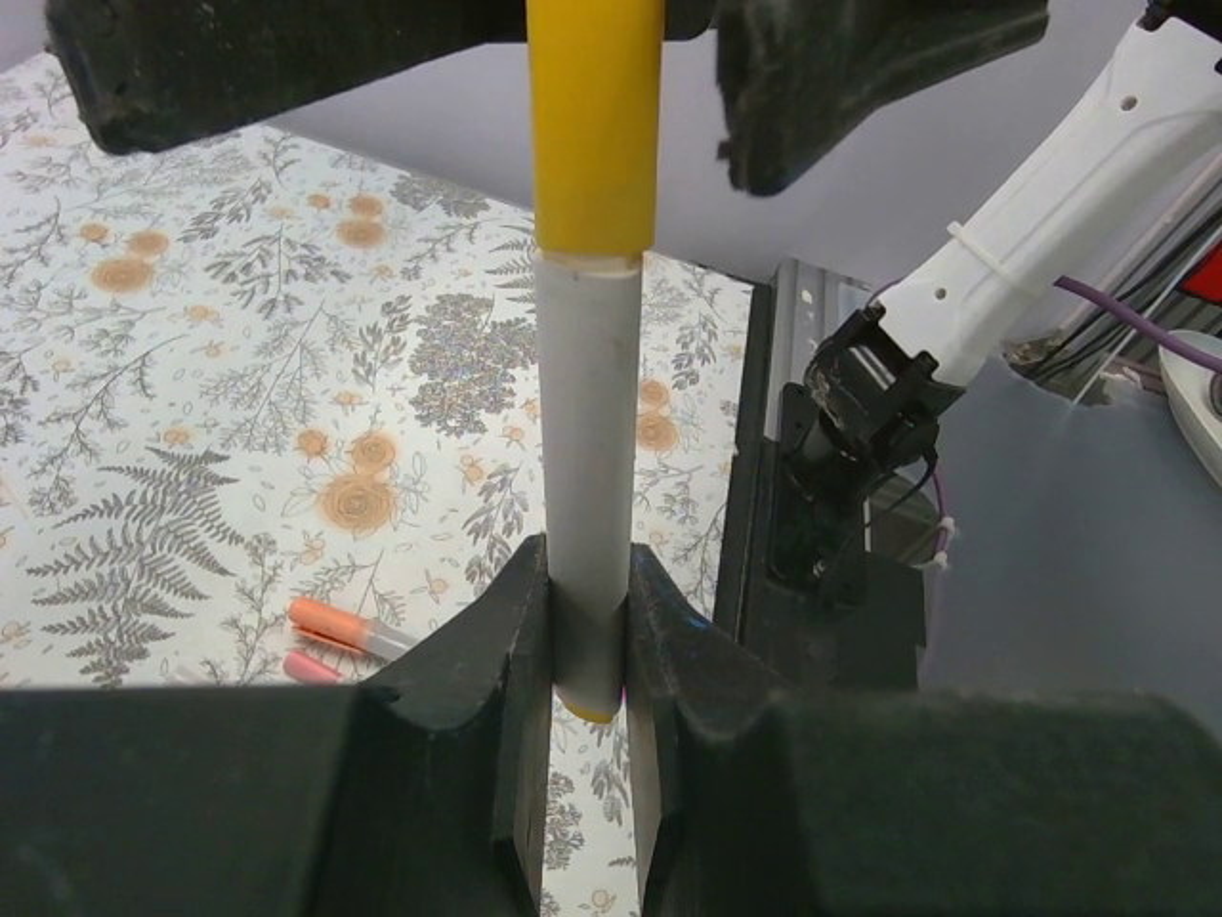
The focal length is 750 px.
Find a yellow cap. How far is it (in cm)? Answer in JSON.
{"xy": [596, 48], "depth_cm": 6.9}
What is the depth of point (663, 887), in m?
0.075
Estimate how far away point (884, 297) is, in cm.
44.9
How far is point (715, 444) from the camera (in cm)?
57.3
